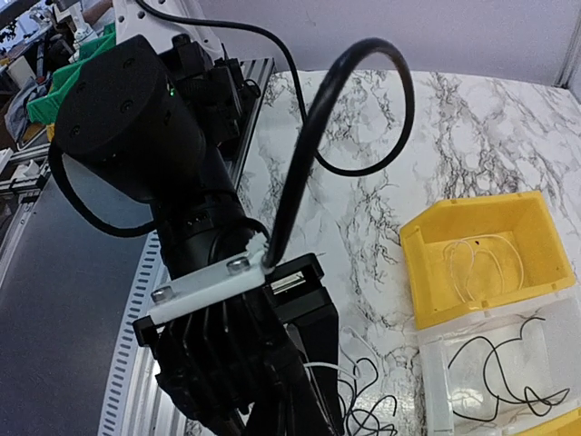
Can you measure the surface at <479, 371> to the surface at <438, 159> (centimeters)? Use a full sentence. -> Going straight from the surface at <479, 371> to the surface at <438, 159> covers 30.2 cm.
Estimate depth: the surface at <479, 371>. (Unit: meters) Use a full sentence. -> The surface at <479, 371> lies at roughly 0.264 m from the camera.
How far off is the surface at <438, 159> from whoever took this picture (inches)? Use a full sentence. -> The depth of the surface at <438, 159> is 16.8 in.
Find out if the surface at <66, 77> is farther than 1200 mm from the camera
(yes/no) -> No.
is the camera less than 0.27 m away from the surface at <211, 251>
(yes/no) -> Yes.
